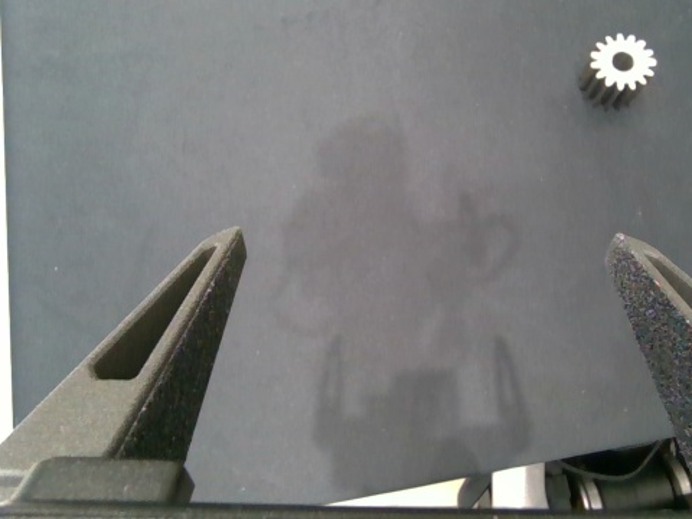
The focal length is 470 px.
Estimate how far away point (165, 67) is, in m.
0.355
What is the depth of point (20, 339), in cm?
31.9
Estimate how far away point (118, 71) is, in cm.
35.6
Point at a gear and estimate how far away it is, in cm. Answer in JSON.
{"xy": [620, 69], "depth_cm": 32.0}
